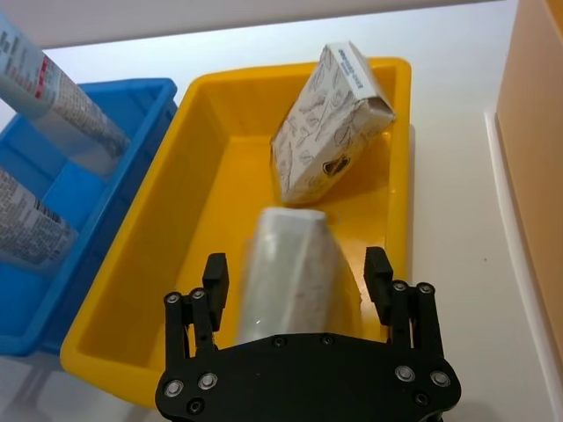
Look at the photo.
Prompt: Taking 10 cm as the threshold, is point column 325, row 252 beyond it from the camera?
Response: Yes

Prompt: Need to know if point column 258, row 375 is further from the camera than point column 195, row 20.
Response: No

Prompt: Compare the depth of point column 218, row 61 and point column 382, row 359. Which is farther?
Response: Point column 218, row 61

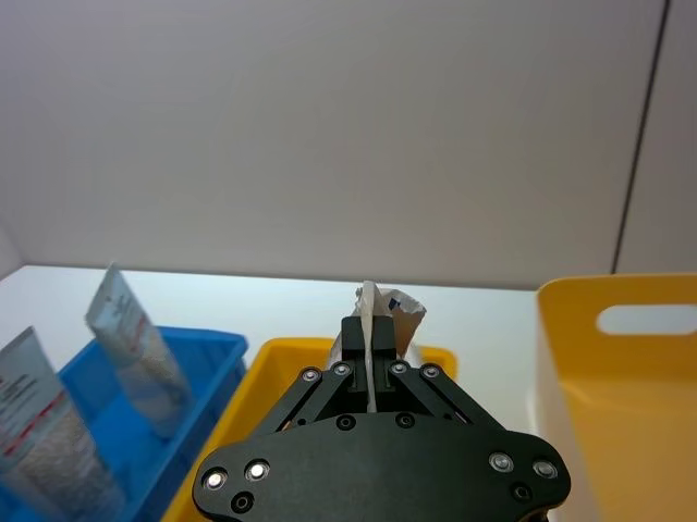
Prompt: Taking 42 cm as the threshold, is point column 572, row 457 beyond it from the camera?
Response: No

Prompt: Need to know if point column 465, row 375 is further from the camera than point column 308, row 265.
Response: No

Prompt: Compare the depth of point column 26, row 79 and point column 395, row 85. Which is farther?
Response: Point column 26, row 79

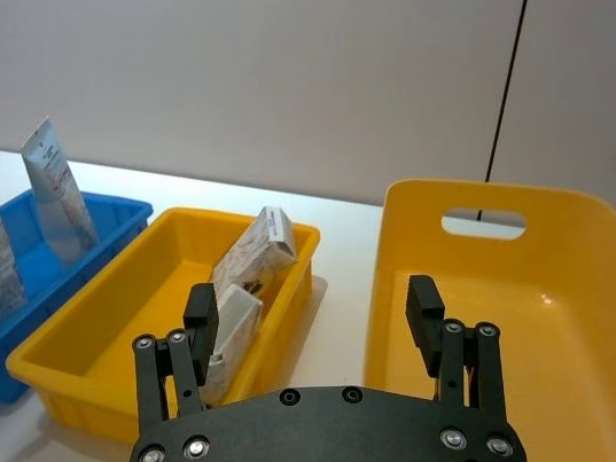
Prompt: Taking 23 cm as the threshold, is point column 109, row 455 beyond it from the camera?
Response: Yes

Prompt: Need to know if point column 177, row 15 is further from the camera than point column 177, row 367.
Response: Yes

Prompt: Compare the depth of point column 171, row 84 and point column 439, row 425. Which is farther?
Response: Point column 171, row 84

